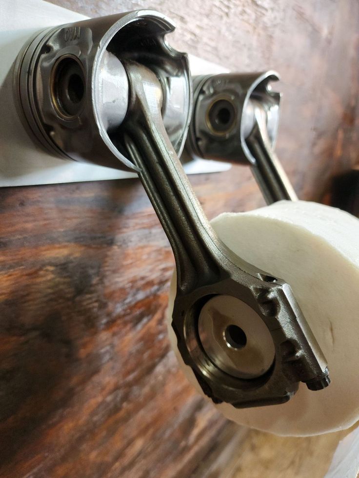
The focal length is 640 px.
Operator: If you measured the metal engine part at (147, 136) with a tape, what would you get along its longest side?
[A] 41.9 centimeters [B] 23.1 centimeters
Robot: [B]
Operator: If you measured the steel connecting rod shank at (215, 268) with a tape, what would you get along its longest side?
[A] 10.4 centimeters [B] 5.5 centimeters [C] 19.9 centimeters
Robot: [C]
Operator: If you measured the circular bore opening at (68, 86) with a tape, what would you get along its longest side?
[A] 3.1 centimeters [B] 1.6 centimeters
Robot: [A]
Operator: Tell me the width of the metal engine part at (147, 136) in the real world.
[A] 7.4 centimeters [B] 39.9 centimeters [C] 22.8 centimeters [D] 13.0 centimeters
Robot: [A]
Operator: How far off is the circular bore opening at (68, 86) from whoever took this picture?
[A] 67.2 centimeters [B] 33.3 centimeters
Robot: [B]
Operator: what depth is the steel connecting rod shank at (215, 268) at
[A] 47.3 centimeters [B] 67.2 centimeters [C] 33.3 centimeters
Robot: [C]
